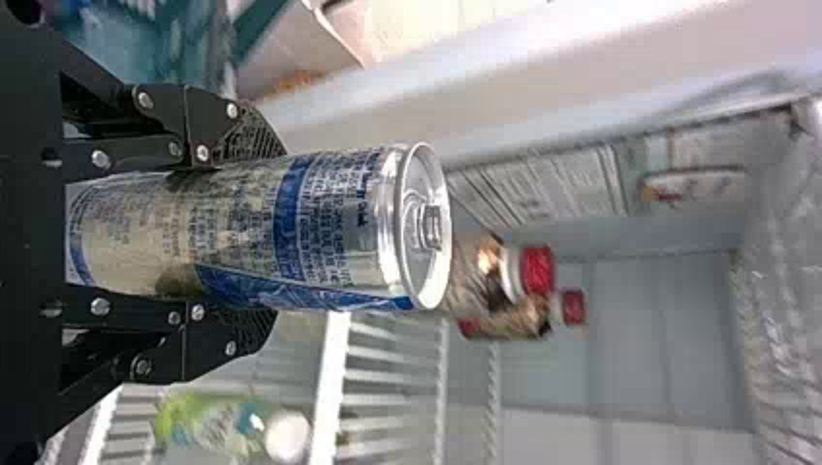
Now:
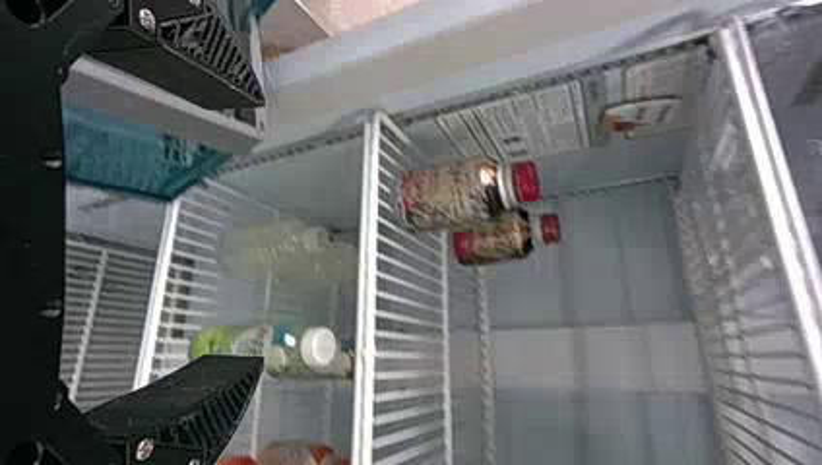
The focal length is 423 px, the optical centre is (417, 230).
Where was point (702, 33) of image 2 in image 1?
[785, 100]
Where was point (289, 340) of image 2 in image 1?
[256, 421]
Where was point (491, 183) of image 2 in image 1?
[492, 271]
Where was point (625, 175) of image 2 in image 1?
[669, 243]
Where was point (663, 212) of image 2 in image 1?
[717, 288]
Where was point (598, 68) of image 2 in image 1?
[636, 135]
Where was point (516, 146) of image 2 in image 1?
[536, 210]
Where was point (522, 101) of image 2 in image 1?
[540, 166]
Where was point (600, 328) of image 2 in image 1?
[631, 424]
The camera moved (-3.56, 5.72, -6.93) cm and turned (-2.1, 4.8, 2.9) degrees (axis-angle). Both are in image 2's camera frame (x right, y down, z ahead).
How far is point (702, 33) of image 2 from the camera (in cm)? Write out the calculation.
Match in image 1: (785, 100)
Lens distortion: small
Without the rotation = (785, 100) rotated by (2.1, -4.8, -2.9) degrees = (724, 75)
Shift in y = 75 - 33 = 42 px
Pixels from centre = 75 - 230 = -155 px
Depth = (focal length × move down - pixels from centre × move ahead) / shift = (423 × 5.72 - (-155) × (-6.93)) / 42 = (2419.56 - 1074.15) / 42 = 1345.41 / 42 = 32.0 cm
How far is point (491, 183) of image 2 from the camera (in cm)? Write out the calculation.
Match in image 1: (492, 271)
Lens distortion: small
Without the rotation = (492, 271) rotated by (2.1, -4.8, -2.9) degrees = (457, 252)
Shift in y = 252 - 183 = 69 px
Pixels from centre = 252 - 230 = 22 px
Depth = (focal length × move down - pixels from centre × move ahead) / shift = (423 × 5.72 - 22 × (-6.93)) / 69 = (2419.56 - (-152.46)) / 69 = 2572.02 / 69 = 37.3 cm
